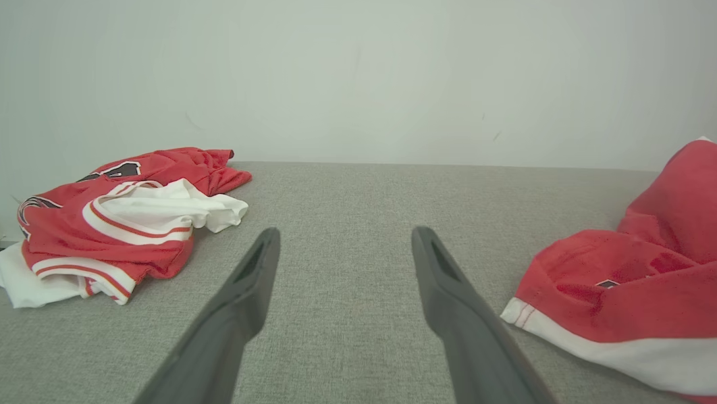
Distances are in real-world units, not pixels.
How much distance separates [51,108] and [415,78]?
27.53 inches

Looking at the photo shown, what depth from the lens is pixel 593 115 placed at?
0.630m

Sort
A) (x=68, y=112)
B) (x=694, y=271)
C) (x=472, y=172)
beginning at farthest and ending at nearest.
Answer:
(x=68, y=112) → (x=472, y=172) → (x=694, y=271)

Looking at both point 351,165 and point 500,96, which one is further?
point 500,96

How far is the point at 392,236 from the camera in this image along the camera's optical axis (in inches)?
12.04

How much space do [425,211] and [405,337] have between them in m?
0.157

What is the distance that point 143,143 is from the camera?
25.16 inches

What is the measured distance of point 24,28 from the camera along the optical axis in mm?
545

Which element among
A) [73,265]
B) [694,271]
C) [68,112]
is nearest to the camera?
[694,271]

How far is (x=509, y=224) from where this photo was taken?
1.080 feet

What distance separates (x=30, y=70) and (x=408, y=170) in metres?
0.719

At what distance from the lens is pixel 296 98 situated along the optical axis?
611 mm

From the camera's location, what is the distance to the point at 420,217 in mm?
335

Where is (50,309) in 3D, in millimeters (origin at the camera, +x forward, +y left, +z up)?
(232, 243, -84)

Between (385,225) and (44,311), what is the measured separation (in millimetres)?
294

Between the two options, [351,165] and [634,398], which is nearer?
[634,398]

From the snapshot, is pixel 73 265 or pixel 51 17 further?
pixel 51 17

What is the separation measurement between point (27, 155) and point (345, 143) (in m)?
0.672

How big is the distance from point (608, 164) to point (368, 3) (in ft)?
1.830

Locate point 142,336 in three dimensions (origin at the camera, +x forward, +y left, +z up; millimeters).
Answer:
(213, 151, -94)

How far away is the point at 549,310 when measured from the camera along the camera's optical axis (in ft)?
0.717

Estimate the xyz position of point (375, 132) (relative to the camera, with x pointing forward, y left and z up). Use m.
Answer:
(0.639, -0.033, 0.131)

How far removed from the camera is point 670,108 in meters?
0.626
